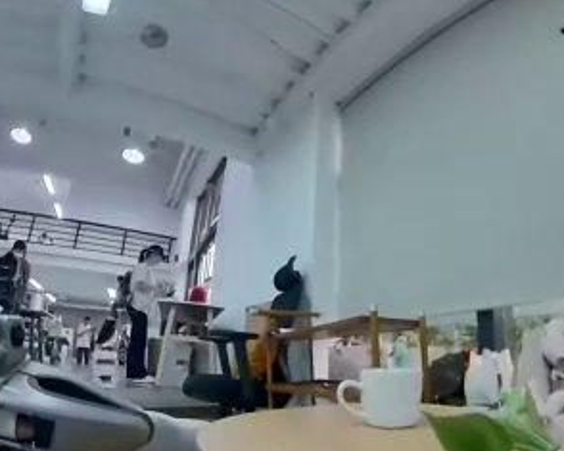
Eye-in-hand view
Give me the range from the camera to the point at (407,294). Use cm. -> Approximately 132.6 centimetres.
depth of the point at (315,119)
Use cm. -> Approximately 239.2 centimetres.
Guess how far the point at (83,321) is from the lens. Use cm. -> Approximately 616.0 centimetres.
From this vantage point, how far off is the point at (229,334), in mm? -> Approximately 1299 millimetres.
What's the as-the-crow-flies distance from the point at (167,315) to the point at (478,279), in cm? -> Approximately 256.8 centimetres.
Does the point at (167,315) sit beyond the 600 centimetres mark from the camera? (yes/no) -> No.
